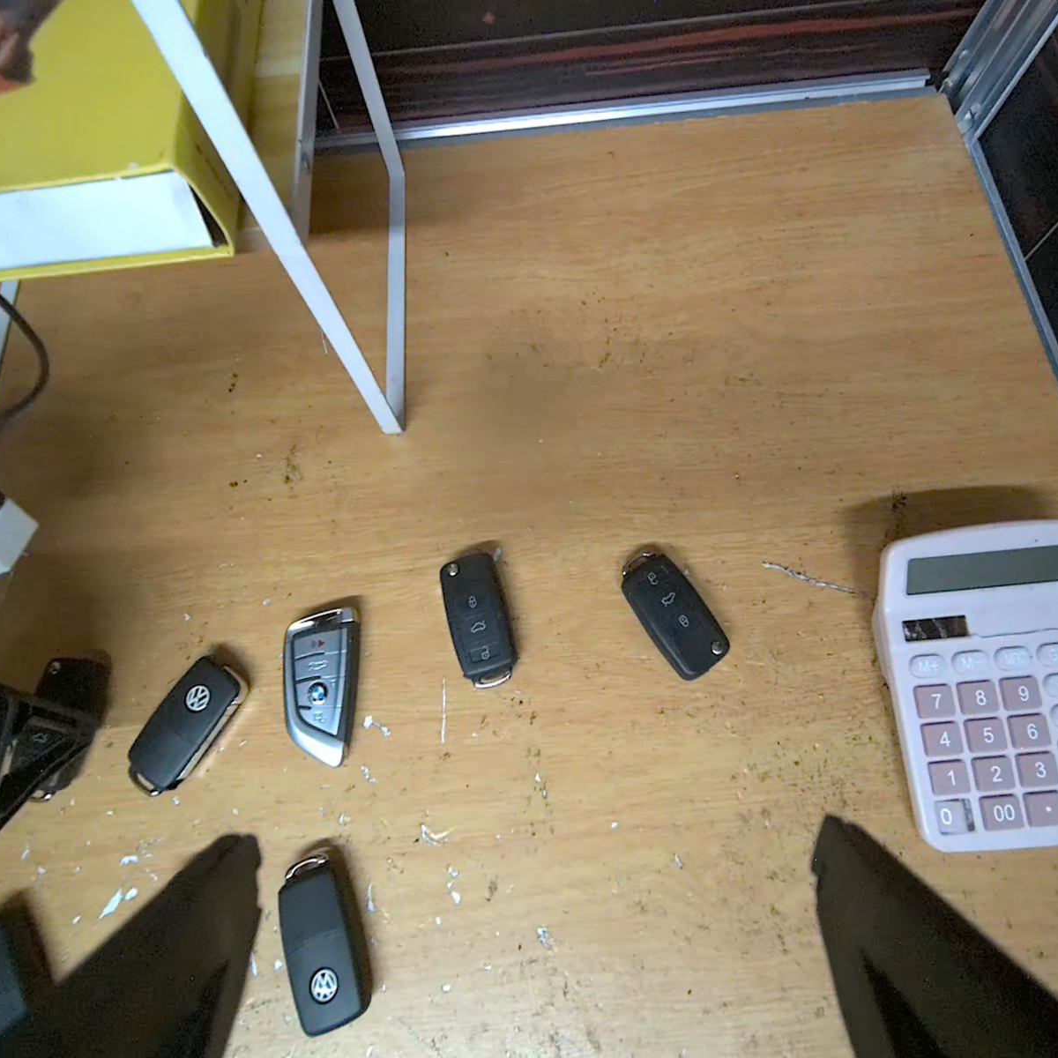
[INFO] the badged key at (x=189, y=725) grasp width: 4 centimetres
